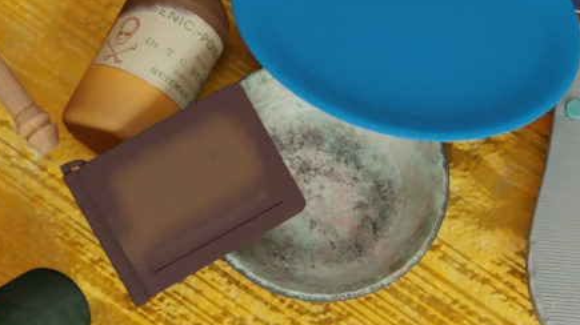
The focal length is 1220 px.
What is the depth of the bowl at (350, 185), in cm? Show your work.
Edge pixels: (270, 73), (270, 291)
Actual span: about 13.5 cm
Apparent span = 291 - 73 = 218 px
Distance = focal length * actual span / apparent span = 1220 * 13.5 / 218 = 75.6 cm
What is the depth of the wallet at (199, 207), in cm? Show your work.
Edge pixels: (96, 238), (272, 139)
Actual span: about 11.7 cm
Apparent span = sqrt((272 - 96)^2 + (238 - 139)^2) = 202 px
Distance = focal length * actual span / apparent span = 1220 * 11.7 / 202 = 70.7 cm
